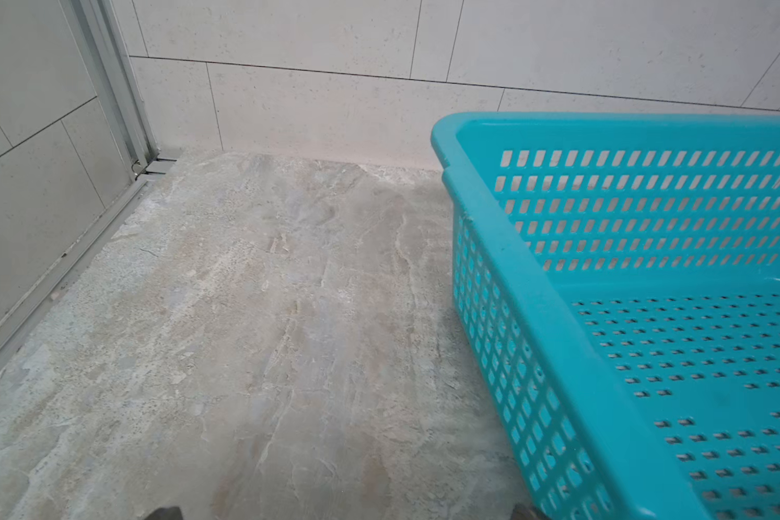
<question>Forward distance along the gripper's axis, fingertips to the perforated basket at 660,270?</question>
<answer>Close to 182 millimeters.</answer>
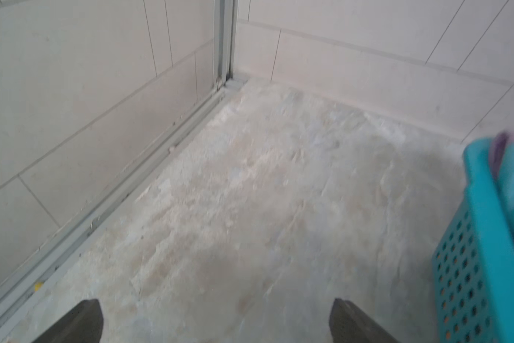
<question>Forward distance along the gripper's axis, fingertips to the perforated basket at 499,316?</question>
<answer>Close to 10 millimeters.</answer>
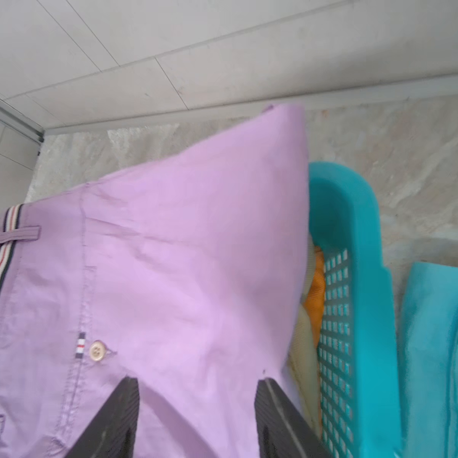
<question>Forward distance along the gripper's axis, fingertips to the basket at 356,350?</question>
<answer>Close to 30 millimeters.</answer>
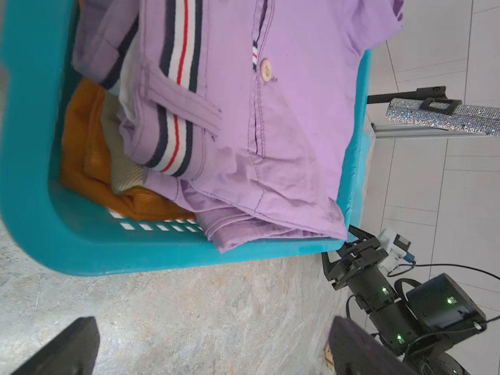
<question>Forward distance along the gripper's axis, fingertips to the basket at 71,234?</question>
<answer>Close to 6 millimeters.</answer>
